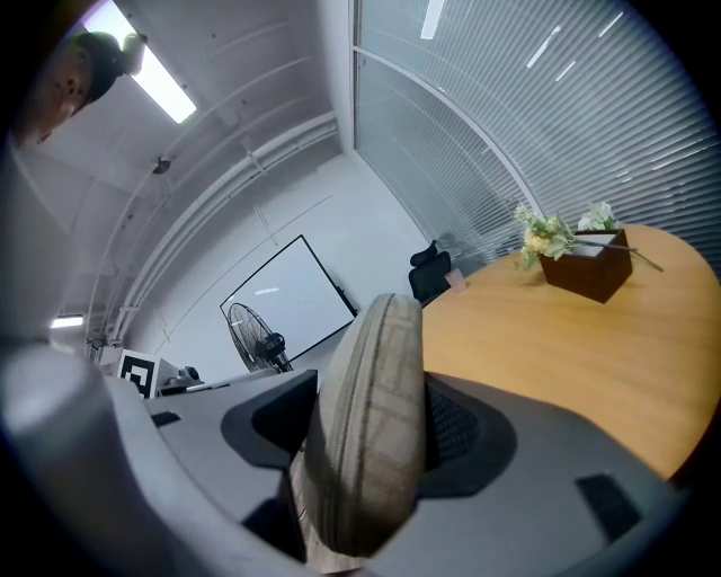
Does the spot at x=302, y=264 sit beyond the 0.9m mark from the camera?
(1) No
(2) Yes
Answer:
2
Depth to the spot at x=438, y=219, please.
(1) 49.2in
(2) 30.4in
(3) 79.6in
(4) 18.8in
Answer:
1
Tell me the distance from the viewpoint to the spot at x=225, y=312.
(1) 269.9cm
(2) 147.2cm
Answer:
2
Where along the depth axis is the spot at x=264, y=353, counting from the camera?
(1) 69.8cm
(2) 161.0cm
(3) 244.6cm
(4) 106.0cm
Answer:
4
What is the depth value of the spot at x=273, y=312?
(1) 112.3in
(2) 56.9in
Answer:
2
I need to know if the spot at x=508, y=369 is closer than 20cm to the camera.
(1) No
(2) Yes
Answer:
1
